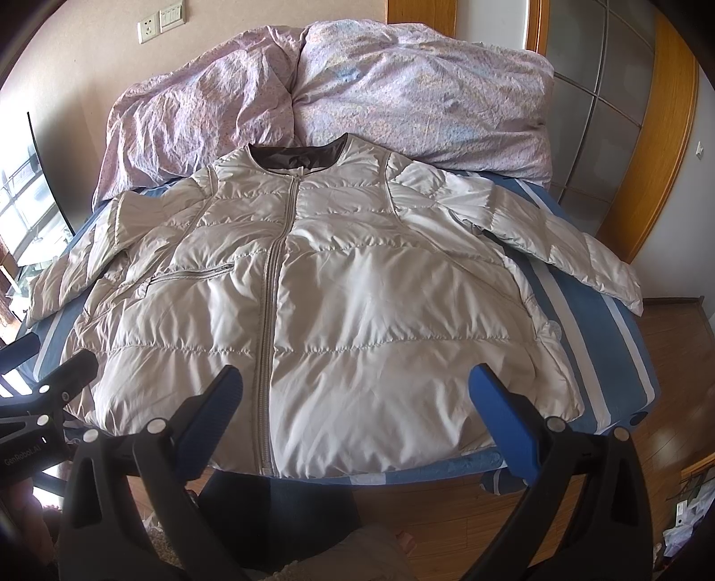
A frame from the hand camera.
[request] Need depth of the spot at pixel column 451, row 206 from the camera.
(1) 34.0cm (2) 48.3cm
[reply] 1
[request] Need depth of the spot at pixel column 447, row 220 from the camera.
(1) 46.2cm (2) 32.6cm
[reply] 2
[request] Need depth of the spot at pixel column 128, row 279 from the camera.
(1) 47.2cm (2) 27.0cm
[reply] 2
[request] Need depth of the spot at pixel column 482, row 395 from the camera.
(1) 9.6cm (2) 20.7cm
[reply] 1
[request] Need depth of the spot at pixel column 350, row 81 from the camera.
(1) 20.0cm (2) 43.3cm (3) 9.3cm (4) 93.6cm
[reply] 2
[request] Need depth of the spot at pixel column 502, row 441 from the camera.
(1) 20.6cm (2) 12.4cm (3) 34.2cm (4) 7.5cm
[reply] 4
